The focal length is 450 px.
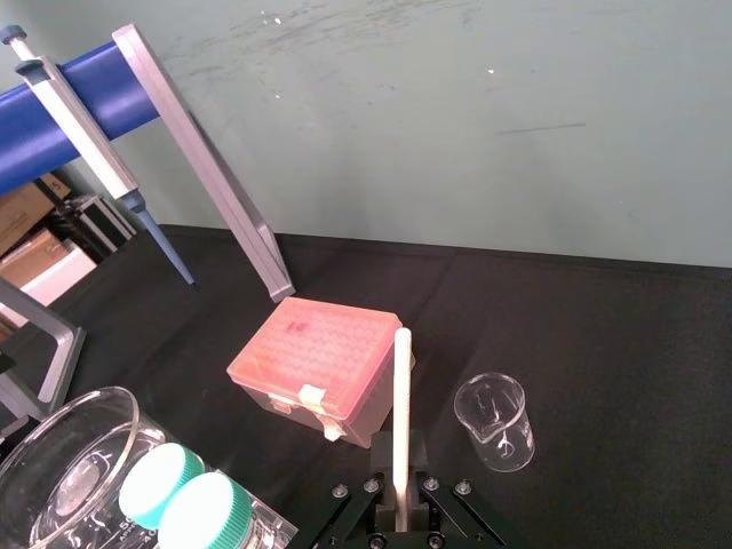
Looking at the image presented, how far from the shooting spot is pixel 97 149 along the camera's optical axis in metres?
0.377

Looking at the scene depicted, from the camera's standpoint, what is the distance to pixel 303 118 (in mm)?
819

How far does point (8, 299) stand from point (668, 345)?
0.643 metres

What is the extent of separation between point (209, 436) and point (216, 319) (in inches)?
6.27

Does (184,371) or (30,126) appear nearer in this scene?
(30,126)

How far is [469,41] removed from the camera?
1.871 ft

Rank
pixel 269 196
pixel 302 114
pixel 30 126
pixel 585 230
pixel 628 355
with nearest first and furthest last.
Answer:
pixel 628 355 → pixel 30 126 → pixel 585 230 → pixel 302 114 → pixel 269 196

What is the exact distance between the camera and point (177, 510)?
17.9 cm

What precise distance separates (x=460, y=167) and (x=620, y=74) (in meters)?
0.259

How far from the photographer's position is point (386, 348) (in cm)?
31.2

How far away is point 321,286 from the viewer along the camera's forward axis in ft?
1.572

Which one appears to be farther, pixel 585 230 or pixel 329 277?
pixel 585 230

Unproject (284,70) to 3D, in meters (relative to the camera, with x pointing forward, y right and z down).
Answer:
(0.760, -0.146, -0.359)

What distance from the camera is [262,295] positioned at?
0.508m

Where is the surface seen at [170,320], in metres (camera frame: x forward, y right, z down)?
(0.543, -0.241, 0.047)

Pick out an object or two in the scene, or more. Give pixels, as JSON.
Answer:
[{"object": "thermometer", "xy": [400, 424]}]

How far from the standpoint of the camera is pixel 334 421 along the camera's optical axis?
29.4 cm

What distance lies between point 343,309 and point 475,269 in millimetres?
135
